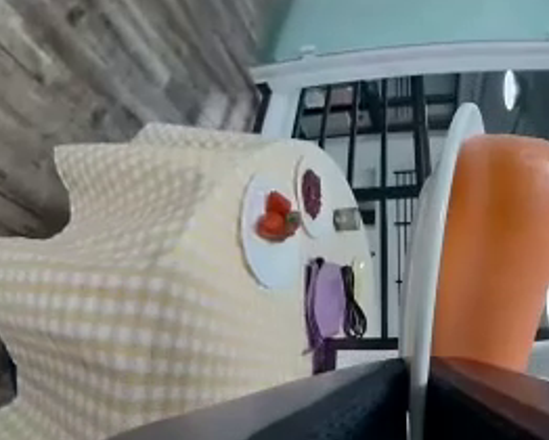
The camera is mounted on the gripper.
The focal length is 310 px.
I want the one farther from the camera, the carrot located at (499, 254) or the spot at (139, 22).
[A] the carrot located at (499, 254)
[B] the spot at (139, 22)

[B]

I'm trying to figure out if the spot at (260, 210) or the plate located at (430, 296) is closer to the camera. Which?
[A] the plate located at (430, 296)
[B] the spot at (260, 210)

[A]

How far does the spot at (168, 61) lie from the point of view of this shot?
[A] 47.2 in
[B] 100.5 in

[A]

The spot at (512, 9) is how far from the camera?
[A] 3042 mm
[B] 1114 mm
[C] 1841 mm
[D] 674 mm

[B]

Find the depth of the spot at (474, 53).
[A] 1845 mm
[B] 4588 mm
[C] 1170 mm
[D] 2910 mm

[C]

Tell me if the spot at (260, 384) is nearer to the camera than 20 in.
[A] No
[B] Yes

[B]

